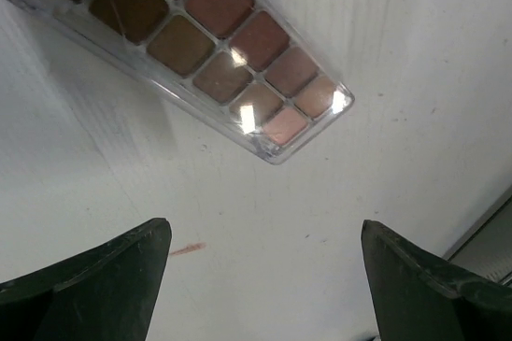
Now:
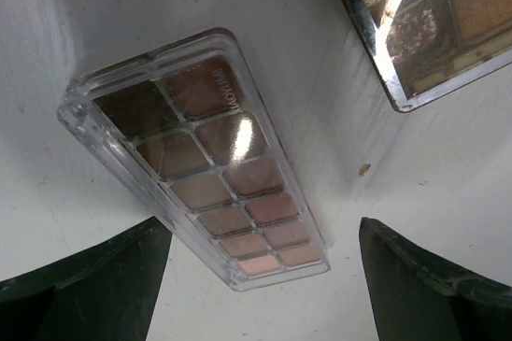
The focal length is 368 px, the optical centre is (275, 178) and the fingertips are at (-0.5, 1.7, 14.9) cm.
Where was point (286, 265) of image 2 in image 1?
[311, 117]
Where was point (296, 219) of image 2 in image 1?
[290, 45]
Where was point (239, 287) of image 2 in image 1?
[276, 159]
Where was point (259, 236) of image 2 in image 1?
[265, 86]
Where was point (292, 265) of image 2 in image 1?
[318, 115]
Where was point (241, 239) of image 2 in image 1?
[249, 96]
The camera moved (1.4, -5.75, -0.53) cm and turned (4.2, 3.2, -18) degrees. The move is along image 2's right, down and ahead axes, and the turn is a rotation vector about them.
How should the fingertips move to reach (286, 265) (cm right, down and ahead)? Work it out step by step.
Match in image 1: (311, 117)
Lens distortion: small
With the camera's turn undone = (311, 117) rotated by (-4.2, -3.2, 18) degrees = (303, 155)
Parallax in y = 155 - 265 = -110 px
Pixels from centre = 155 - 178 = -23 px
Depth = (focal length · move down - pixels from centre · move ahead) / parallax = (368 · (-5.75) - (-23) · (-0.53)) / (-110) = (-2116 - 12.19) / (-110) = -2128.19 / (-110) = 19.3 cm
Right of the camera = (x - centre x) · depth / focal length = (286 - 275) · 19.3 / 368 = 0.6 cm
Down from the camera = (y - centre y) · depth / focal length = (265 - 178) · 19.3 / 368 = 4.6 cm
Offset = (right, down, depth) - fingertips = (0.6, 4.6, 19.3) - (-0.5, 1.7, 14.9) = (1.1, 2.9, 4.4) cm
Is that point where the fingertips would close? no
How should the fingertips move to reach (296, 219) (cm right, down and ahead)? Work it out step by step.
Match in image 1: (290, 45)
Lens distortion: small
With the camera's turn undone = (290, 45) rotated by (-4.2, -3.2, 18) degrees = (305, 82)
Parallax in y = 82 - 219 = -137 px
Pixels from centre = 82 - 178 = -96 px
Depth = (focal length · move down - pixels from centre · move ahead) / parallax = (368 · (-5.75) - (-96) · (-0.53)) / (-137) = (-2116 - 50.88) / (-137) = -2166.88 / (-137) = 15.8 cm
Right of the camera = (x - centre x) · depth / focal length = (296 - 275) · 15.8 / 368 = 0.9 cm
Down from the camera = (y - centre y) · depth / focal length = (219 - 178) · 15.8 / 368 = 1.8 cm
Offset = (right, down, depth) - fingertips = (0.9, 1.8, 15.8) - (-0.5, 1.7, 14.9) = (1.4, 0.1, 0.9) cm
Is that point where the fingertips would close? yes
